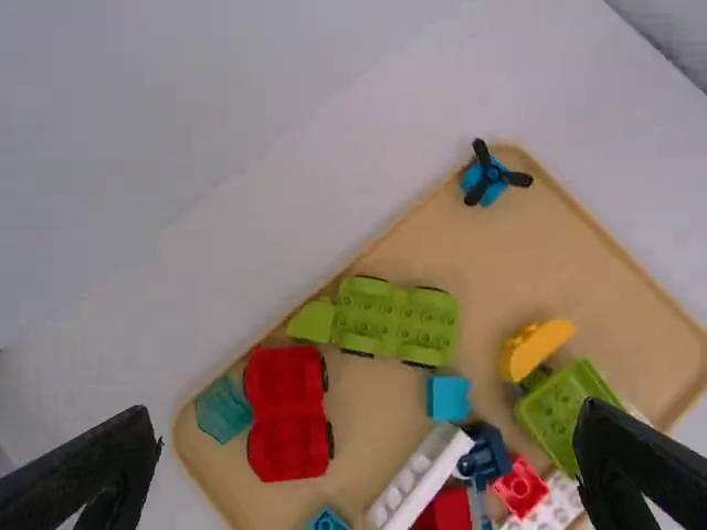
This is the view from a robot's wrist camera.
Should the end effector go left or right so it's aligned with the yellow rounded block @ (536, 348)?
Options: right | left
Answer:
right
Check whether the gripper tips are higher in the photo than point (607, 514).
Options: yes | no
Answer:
yes
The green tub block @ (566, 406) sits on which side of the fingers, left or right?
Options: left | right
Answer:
right
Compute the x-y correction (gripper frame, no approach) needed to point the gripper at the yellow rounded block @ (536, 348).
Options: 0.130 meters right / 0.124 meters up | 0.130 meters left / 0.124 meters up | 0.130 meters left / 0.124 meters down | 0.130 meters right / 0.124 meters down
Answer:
0.130 meters right / 0.124 meters down
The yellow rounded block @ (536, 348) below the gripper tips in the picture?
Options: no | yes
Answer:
no
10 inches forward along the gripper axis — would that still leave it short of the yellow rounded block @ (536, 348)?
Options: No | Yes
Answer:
No
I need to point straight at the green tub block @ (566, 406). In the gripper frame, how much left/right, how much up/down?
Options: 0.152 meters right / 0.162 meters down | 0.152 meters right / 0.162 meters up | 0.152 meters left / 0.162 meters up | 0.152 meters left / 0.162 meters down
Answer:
0.152 meters right / 0.162 meters down
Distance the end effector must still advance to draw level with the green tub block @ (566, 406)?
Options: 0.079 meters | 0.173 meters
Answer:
0.173 meters
